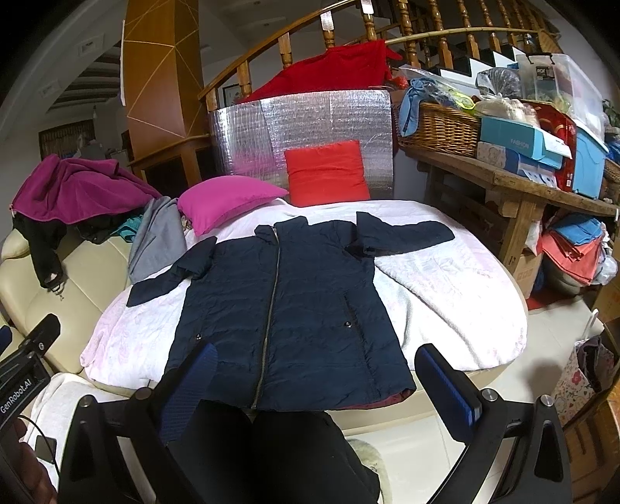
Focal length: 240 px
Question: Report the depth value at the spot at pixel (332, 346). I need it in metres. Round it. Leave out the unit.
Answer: 0.39

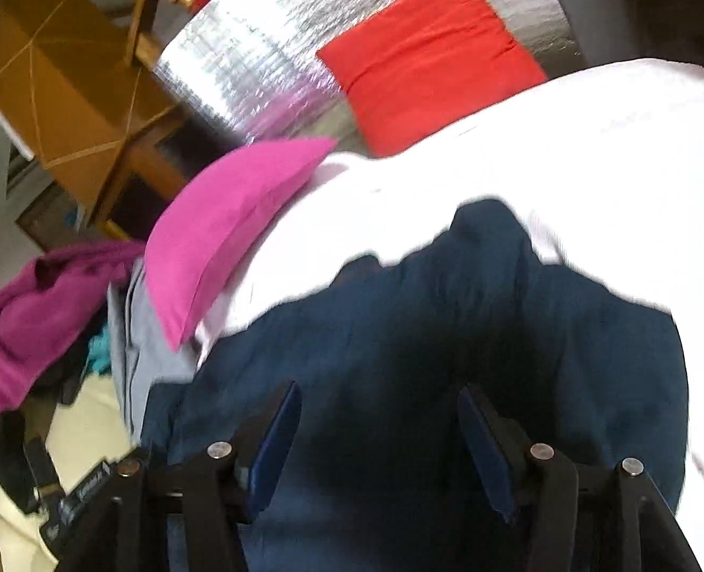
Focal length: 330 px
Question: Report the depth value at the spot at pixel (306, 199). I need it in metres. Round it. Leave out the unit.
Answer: 0.49

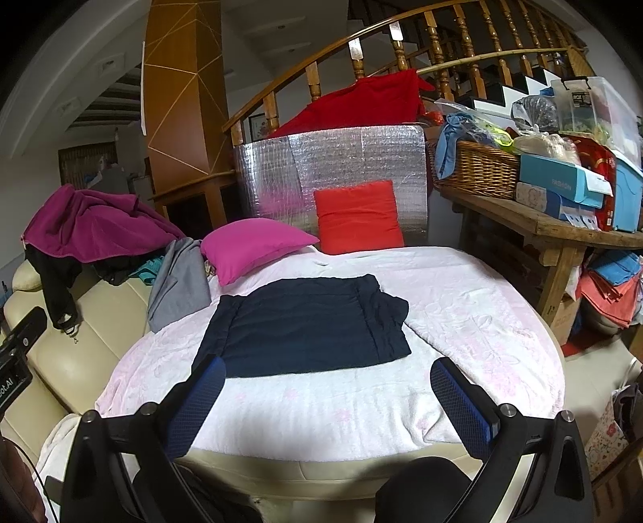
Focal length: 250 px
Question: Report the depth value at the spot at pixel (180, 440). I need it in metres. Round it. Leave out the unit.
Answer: 0.06

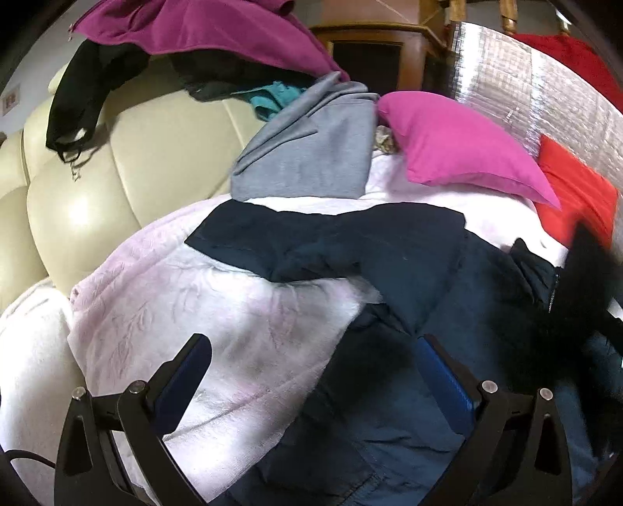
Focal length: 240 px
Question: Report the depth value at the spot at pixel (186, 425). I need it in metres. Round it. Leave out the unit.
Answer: 0.15

